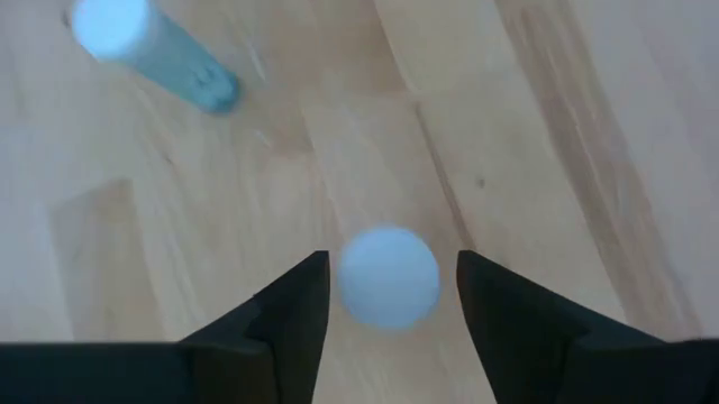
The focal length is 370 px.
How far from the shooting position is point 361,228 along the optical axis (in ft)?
0.51

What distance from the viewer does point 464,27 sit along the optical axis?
0.505 ft

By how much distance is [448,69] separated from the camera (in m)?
0.15

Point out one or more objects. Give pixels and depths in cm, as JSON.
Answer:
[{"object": "blue bottle", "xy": [152, 51], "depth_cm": 11.9}]

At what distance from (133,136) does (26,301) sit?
9.9 cm

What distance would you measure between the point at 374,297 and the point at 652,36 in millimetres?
151

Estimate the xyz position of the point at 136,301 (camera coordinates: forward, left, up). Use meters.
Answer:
(0.169, 0.106, -0.045)

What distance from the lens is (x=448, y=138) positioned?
0.15 meters

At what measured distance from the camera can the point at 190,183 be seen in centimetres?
17.0

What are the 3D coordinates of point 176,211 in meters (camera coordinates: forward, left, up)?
(0.170, 0.087, -0.003)

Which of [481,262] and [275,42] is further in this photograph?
[275,42]

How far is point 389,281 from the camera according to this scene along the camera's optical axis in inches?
3.51

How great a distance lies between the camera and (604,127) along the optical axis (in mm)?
141

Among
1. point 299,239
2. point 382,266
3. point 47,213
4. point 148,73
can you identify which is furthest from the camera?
point 47,213

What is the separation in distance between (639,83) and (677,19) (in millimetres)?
28

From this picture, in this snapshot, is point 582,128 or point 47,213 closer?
point 582,128

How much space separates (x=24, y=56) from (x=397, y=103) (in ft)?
0.67

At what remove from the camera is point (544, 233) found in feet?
0.46
